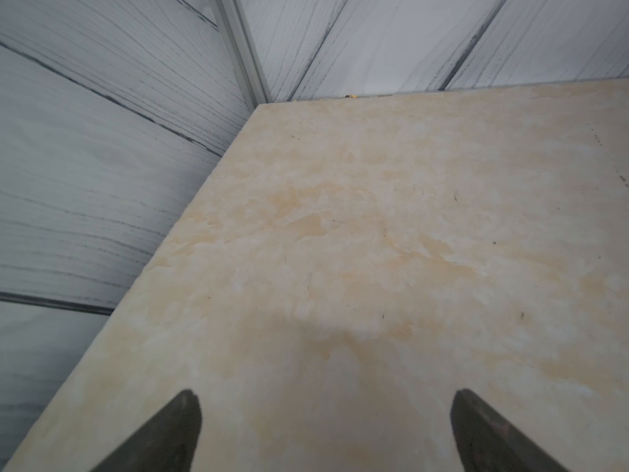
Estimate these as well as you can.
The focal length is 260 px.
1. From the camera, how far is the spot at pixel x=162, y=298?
223 mm.
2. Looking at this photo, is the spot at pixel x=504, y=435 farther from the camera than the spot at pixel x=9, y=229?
No.
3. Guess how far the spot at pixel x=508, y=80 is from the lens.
356 mm.
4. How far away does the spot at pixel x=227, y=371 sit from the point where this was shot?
176 mm.
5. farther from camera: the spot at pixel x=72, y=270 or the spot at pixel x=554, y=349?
The spot at pixel x=72, y=270.
